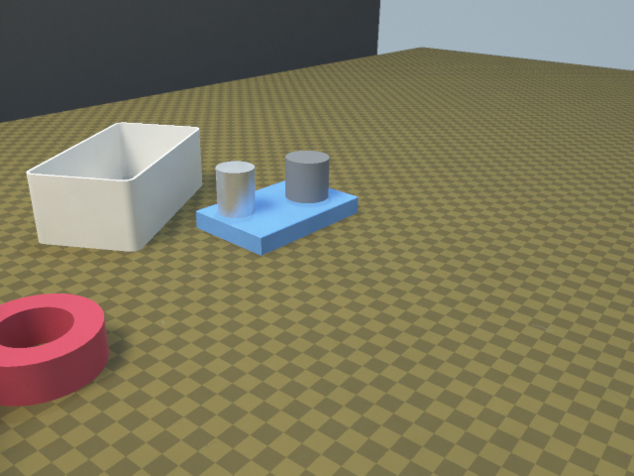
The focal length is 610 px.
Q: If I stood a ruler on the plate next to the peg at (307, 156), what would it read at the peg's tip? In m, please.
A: 0.028 m.
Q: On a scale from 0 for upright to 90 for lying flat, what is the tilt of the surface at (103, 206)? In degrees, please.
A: 0°.
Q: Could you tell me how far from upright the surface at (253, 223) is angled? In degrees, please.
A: 90°.
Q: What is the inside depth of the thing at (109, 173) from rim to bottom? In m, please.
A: 0.043 m.
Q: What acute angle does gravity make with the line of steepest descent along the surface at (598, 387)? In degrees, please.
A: 90°.
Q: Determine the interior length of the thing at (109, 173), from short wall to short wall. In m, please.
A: 0.125 m.
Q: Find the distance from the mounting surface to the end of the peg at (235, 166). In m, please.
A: 0.030 m.
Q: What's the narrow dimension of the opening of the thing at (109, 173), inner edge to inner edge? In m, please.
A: 0.064 m.
